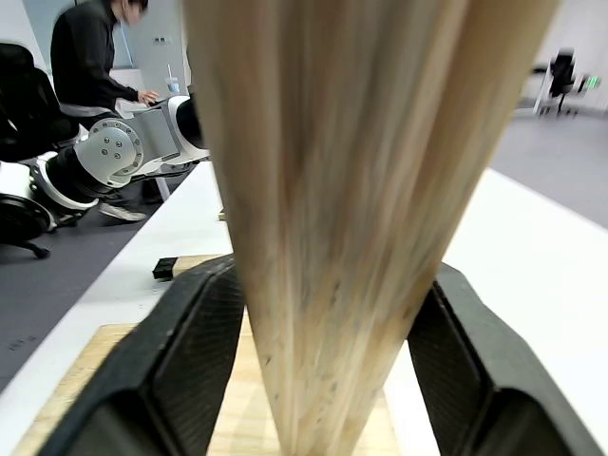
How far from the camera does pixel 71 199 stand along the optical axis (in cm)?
30.5

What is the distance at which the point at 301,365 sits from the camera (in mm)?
79

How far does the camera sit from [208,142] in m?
0.053

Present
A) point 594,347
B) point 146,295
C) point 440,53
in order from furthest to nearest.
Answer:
point 146,295 → point 594,347 → point 440,53

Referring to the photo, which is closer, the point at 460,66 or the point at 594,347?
the point at 460,66

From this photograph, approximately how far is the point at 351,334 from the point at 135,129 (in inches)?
12.46

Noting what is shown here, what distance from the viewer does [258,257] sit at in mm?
64

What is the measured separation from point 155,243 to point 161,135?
214mm

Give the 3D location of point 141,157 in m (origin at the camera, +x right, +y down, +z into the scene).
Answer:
(-0.178, -0.086, 0.293)

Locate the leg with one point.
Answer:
(351, 190)

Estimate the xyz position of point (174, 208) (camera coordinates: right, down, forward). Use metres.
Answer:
(-0.273, -0.063, 0.553)

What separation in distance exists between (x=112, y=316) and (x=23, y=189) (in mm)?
153

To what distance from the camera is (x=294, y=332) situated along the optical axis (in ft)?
0.242

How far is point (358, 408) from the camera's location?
91mm

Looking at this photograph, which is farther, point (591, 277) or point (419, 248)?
point (591, 277)

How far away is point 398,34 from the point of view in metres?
0.039

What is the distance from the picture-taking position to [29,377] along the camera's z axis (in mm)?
249

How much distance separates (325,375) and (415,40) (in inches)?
3.05
